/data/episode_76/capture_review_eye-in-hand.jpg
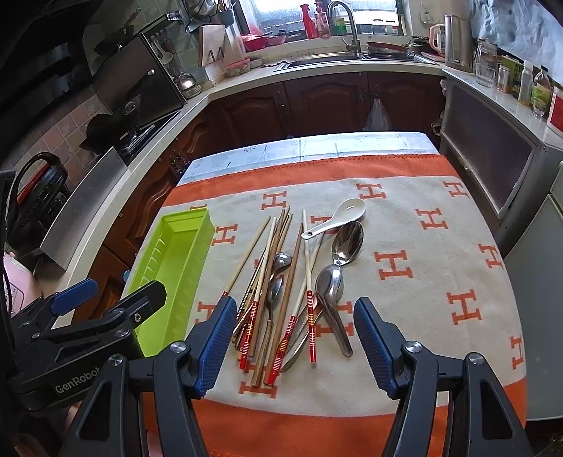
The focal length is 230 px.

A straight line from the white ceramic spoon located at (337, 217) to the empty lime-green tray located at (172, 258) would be 0.307 metres long.
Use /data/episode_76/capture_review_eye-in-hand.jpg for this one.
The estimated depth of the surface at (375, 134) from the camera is 0.515 metres.
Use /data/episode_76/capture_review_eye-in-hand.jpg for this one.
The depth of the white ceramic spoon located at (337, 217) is 0.351 metres.
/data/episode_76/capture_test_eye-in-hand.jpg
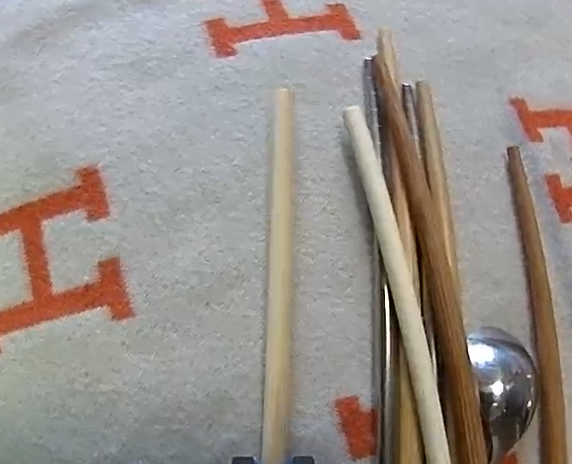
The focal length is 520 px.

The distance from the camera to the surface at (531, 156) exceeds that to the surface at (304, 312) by 0.022 metres.
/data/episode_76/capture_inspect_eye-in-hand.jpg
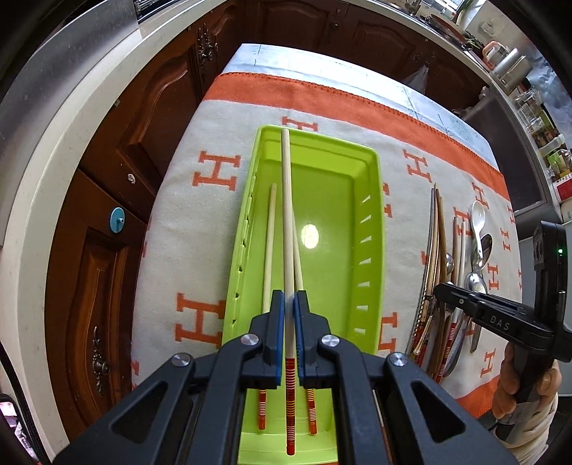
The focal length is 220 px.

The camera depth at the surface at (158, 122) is 0.302 metres.
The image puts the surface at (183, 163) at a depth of 0.209 metres.
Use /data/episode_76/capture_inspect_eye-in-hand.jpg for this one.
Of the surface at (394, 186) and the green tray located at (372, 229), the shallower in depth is the green tray located at (372, 229).
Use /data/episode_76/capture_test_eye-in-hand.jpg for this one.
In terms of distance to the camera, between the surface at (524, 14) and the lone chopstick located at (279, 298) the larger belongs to the surface at (524, 14).
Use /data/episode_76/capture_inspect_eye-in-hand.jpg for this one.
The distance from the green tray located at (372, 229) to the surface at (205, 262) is 0.154 metres.
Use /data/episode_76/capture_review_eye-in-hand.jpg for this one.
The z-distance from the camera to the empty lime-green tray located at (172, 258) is 0.398 metres.
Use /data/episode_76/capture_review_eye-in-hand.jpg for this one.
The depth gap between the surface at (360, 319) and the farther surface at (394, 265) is 0.178 metres.
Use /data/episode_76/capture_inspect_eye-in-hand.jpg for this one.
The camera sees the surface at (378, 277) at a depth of 0.167 metres.
